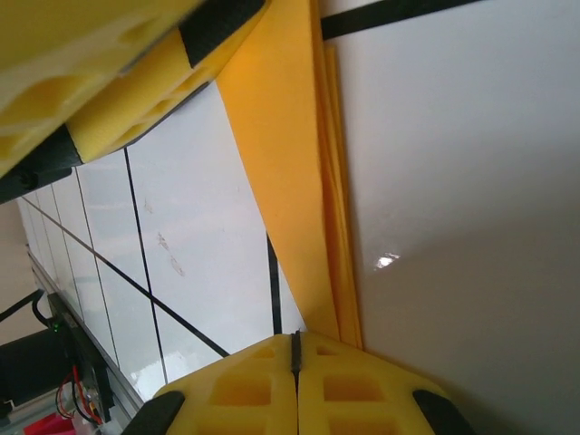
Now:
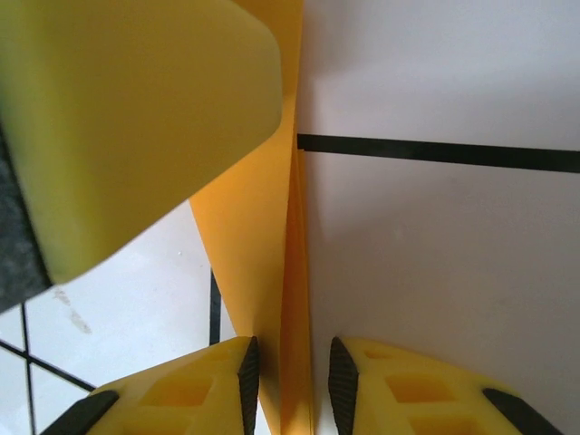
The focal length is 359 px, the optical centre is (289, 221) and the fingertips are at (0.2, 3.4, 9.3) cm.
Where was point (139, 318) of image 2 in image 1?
[215, 262]
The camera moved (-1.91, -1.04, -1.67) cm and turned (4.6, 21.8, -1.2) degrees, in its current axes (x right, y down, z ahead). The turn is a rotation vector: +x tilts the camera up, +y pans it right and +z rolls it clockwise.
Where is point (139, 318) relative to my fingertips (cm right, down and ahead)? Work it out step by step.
Match in image 1: (215, 262)
Lens distortion: small
Corrected for the turn = (215, 262) rotated by (-4.6, -21.8, 1.2) degrees = (48, 298)
Shift in x = 48 − 139 = -91 px
Pixels from centre = 48 − 289 = -241 px
Depth = (focal length × move right − pixels from centre × move ahead) ÷ shift = (359 × (-1.91) − (-241) × (-1.67)) ÷ (-91) = (-685.69 − 402.47) ÷ (-91) = -1088.16 ÷ (-91) = 12.0 cm
Right of the camera = (x − centre x) × depth ÷ focal length = (139 − 289) × 12.0 ÷ 359 = -5.0 cm
Down from the camera = (y − centre y) × depth ÷ focal length = (318 − 221) × 12.0 ÷ 359 = 3.2 cm
From the fingertips = (right, down, depth) − fingertips = (-5.0, 3.2, 12.0) − (0.2, 3.4, 9.3) = (-5.2, -0.2, 2.7) cm
Would closing now pinch that exact spot? no
